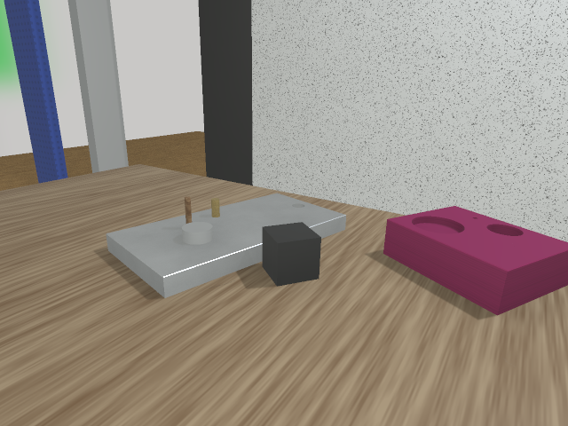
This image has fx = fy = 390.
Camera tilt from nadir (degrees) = 71
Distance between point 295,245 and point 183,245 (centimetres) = 9.4
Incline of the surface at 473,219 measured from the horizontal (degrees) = 0
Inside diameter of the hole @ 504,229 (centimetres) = 2.6
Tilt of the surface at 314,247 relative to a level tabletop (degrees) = 90
